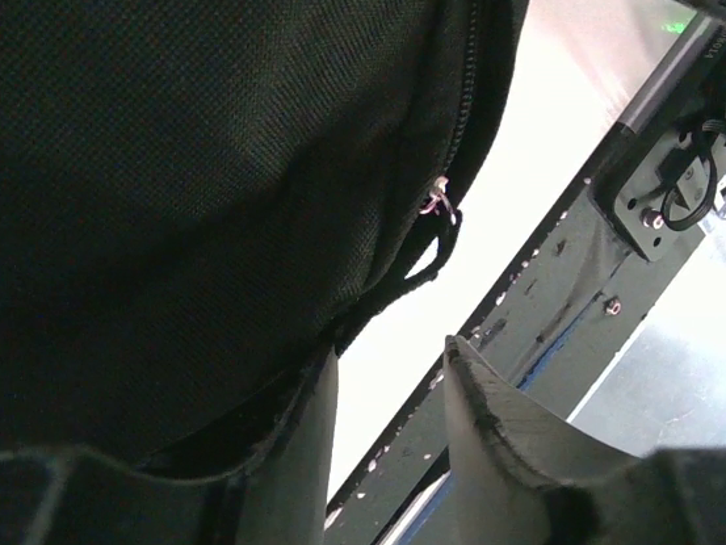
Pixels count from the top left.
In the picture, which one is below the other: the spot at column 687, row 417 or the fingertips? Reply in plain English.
The spot at column 687, row 417 appears below the fingertips in the picture.
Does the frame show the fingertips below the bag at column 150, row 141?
Yes.
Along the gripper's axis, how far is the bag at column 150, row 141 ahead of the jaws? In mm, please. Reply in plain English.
The approach-axis offset between the TCP and the bag at column 150, row 141 is 5 mm.
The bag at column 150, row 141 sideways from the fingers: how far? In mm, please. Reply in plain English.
The lateral offset of the bag at column 150, row 141 from the gripper fingertips is 44 mm to the left.
